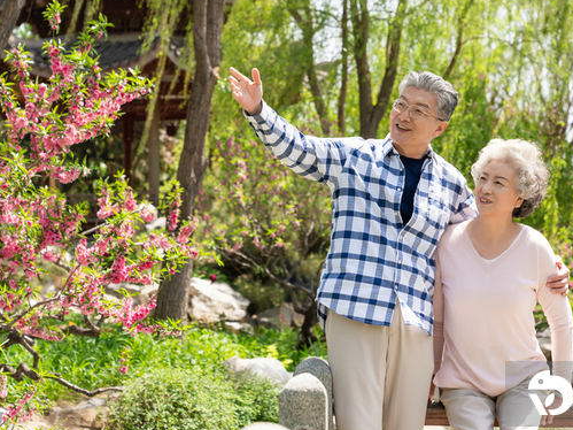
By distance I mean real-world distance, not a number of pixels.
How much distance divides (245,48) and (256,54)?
131 mm

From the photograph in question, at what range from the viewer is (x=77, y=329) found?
3.26 meters

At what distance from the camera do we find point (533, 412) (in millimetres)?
2000

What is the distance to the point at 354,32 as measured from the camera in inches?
261

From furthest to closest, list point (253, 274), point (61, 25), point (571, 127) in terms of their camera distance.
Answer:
point (61, 25)
point (253, 274)
point (571, 127)

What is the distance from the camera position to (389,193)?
2041 millimetres

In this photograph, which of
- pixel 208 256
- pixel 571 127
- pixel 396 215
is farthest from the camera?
pixel 571 127

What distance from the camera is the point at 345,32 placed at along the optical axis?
6668mm

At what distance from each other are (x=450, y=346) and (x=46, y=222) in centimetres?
190

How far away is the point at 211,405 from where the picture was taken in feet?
12.6

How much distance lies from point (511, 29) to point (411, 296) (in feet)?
18.1

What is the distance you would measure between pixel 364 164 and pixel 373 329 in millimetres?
479

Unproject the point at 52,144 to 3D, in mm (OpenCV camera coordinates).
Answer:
(-1001, -303, 3064)

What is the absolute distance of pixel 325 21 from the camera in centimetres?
687

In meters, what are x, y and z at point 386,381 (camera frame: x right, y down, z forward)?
(0.29, 0.48, 2.02)

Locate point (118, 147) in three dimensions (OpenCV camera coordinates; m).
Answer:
(-3.01, -1.21, 12.82)

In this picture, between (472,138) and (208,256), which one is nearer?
(208,256)

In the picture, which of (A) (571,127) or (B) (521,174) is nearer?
(B) (521,174)

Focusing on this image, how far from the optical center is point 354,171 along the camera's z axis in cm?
206

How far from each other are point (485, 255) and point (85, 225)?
8384 millimetres

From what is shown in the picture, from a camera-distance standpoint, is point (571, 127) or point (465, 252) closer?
point (465, 252)

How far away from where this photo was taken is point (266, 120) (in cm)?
194

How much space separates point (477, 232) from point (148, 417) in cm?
213
